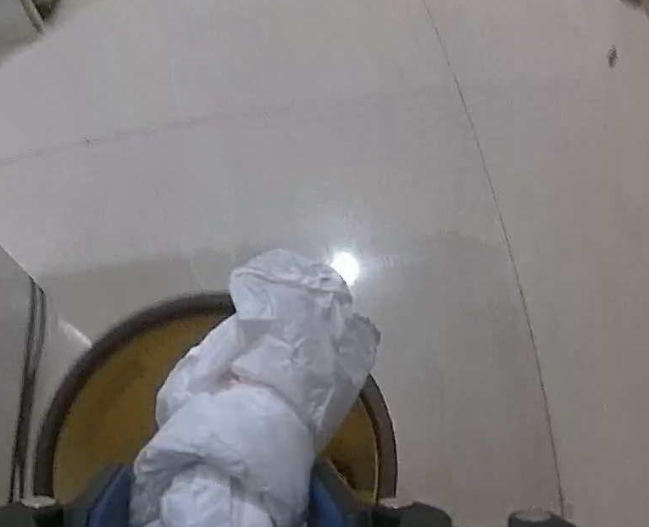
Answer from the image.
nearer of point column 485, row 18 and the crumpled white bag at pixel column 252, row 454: The crumpled white bag at pixel column 252, row 454.
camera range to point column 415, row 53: 91.6 cm.
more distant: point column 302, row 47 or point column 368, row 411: Point column 302, row 47.
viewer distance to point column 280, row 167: 82.5 cm.
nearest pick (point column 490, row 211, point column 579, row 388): Point column 579, row 388.
